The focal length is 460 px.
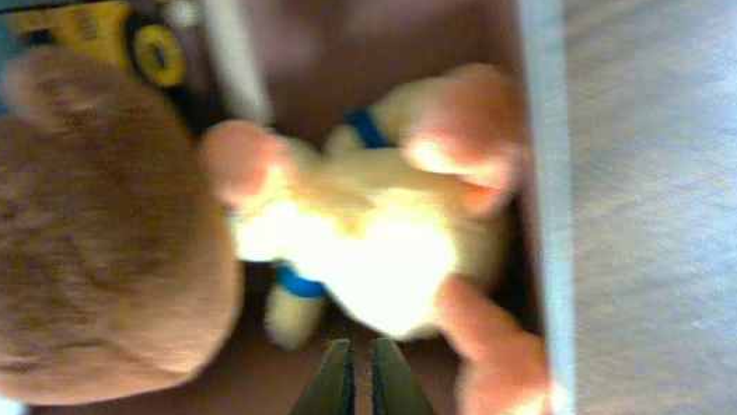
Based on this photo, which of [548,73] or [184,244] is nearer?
[184,244]

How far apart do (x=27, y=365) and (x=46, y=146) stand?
54mm

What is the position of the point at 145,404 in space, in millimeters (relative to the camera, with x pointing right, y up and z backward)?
(-84, -74, -171)

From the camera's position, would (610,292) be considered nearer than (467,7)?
No

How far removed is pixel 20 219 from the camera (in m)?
0.108

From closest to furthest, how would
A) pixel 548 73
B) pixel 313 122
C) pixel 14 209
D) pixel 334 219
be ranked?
pixel 14 209 → pixel 334 219 → pixel 548 73 → pixel 313 122

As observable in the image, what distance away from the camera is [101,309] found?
0.365 ft

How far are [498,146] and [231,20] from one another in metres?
0.112

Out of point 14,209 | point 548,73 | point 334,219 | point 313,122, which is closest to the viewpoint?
point 14,209

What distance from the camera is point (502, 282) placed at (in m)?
0.143

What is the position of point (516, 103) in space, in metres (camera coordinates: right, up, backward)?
(0.038, 0.027, -0.118)

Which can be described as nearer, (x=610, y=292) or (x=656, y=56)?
(x=656, y=56)

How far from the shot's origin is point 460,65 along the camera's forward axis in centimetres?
16.7

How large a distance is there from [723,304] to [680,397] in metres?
0.052

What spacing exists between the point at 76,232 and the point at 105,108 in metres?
0.032

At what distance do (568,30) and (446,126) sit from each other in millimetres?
78

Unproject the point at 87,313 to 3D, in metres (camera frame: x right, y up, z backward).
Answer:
(-0.069, -0.026, -0.111)

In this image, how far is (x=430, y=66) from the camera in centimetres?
16.9

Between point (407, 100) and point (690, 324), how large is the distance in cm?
15.4

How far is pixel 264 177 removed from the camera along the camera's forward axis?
145 millimetres

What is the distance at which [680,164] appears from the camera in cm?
16.8

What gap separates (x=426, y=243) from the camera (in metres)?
0.129

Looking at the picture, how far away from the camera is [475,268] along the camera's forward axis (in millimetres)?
132
